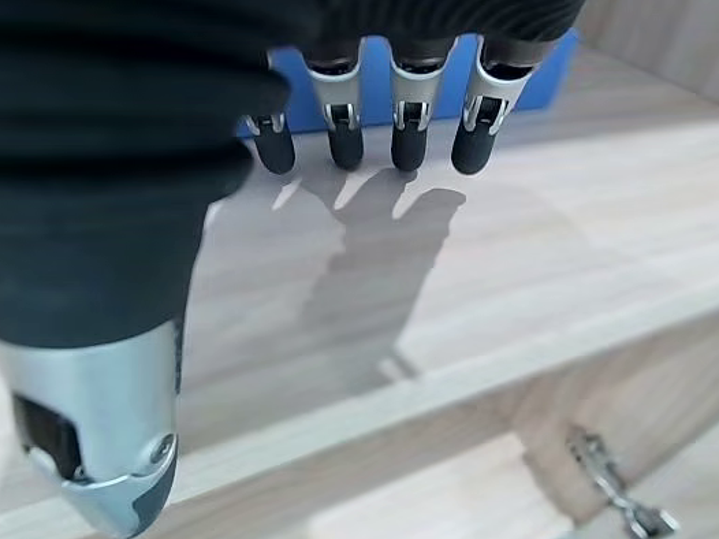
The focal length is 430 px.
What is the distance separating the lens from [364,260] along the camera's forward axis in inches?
6.15

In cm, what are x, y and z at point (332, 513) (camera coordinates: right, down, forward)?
(-2.7, 24.4, 43.5)

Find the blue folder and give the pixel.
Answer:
(563, 62)

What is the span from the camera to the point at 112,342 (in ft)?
0.208

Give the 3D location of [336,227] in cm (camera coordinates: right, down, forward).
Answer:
(-0.9, -1.7, 17.0)

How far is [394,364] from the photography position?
12.2 centimetres

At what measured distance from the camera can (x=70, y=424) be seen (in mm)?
68

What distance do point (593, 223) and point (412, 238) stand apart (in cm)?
7.3

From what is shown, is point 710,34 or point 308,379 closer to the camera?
point 308,379

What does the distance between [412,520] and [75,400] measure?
45.0cm

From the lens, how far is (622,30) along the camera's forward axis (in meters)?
0.337

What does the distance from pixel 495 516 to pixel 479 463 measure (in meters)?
0.052

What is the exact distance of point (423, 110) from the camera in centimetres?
16.4

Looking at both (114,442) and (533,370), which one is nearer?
(114,442)

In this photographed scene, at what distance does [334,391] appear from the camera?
0.371ft

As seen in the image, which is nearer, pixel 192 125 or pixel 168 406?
pixel 192 125

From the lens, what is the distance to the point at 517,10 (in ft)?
0.275

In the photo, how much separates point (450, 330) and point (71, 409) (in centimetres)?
9.9

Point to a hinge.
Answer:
(613,493)
